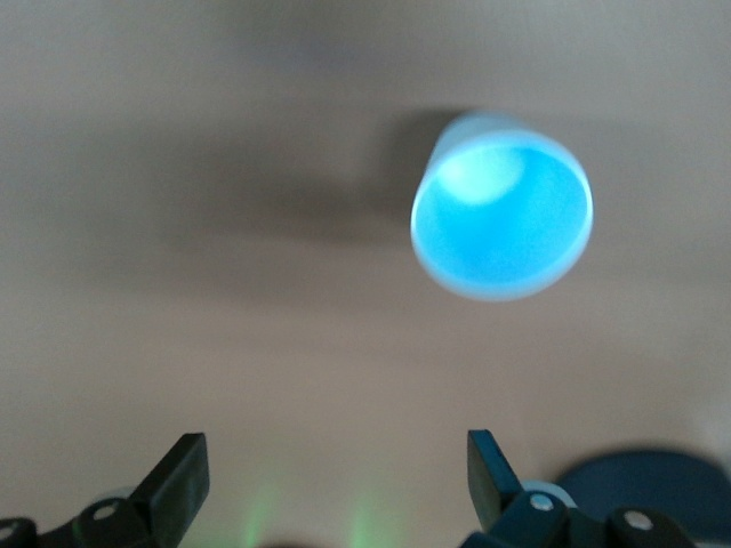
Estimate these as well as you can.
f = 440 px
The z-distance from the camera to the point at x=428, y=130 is 25.8 centimetres.
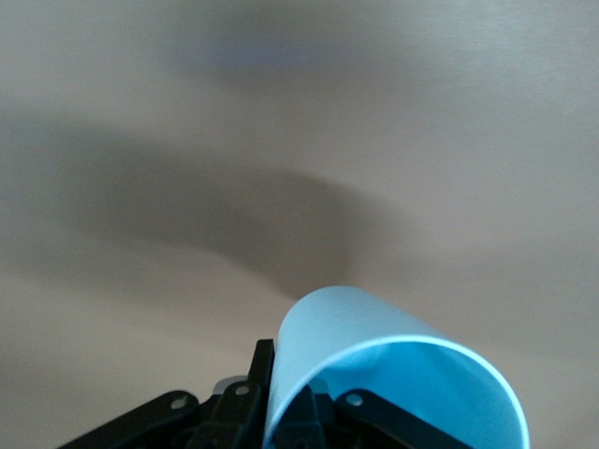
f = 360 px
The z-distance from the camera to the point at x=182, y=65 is 18.2 centimetres.
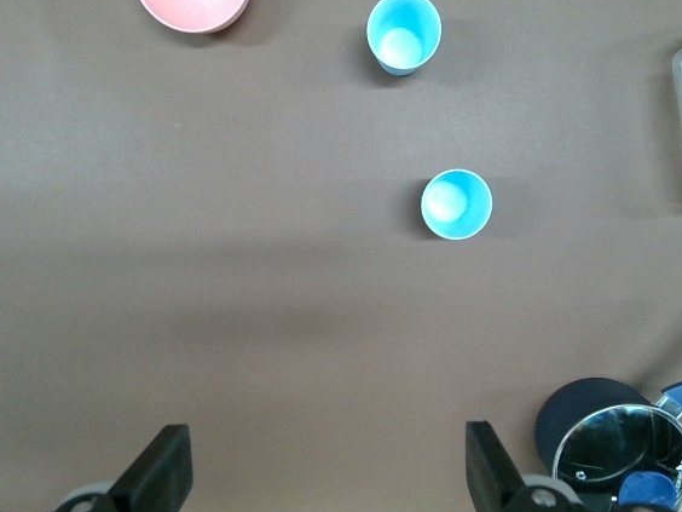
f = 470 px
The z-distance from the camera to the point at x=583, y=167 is 56.5 centimetres.
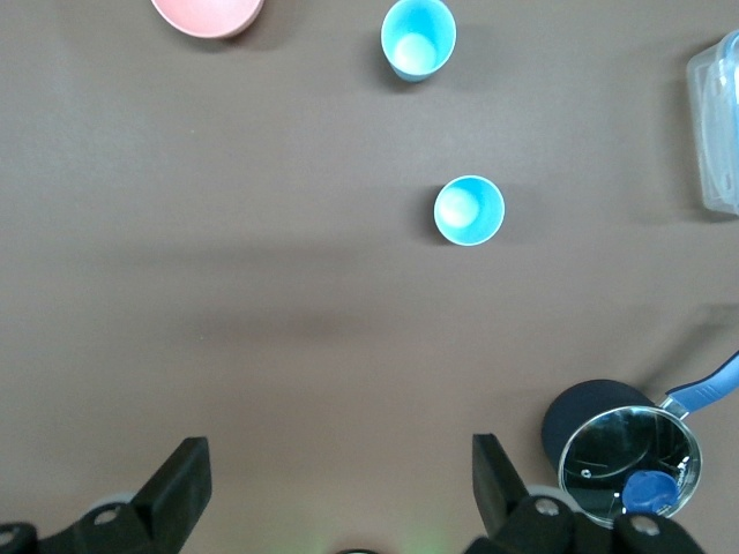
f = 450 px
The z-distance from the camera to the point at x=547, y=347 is 60.5 centimetres.
